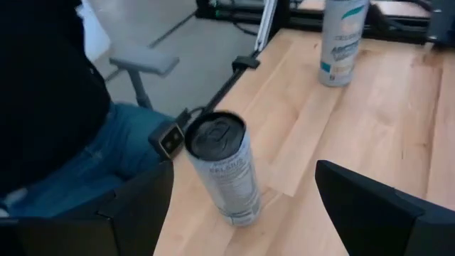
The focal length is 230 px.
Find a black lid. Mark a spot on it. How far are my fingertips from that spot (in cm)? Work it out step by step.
Where the fingertips would meet: at (248, 167), depth ≈ 10.9 cm
Black lid: at (215, 131), depth ≈ 19.8 cm
Ahead = object depth - fingertip depth = 19.8 - 10.9 = 8.9 cm
Right of the fingertips ≈ -1.9 cm
Down from the fingertips ≈ -1.6 cm
Distance = √(ahead² + right² + down²) = √(8.9² + (-1.9)² + (-1.6)²) = 9.2 cm
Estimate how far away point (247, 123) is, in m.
0.40
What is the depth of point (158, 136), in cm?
34.6
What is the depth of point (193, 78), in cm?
187.5
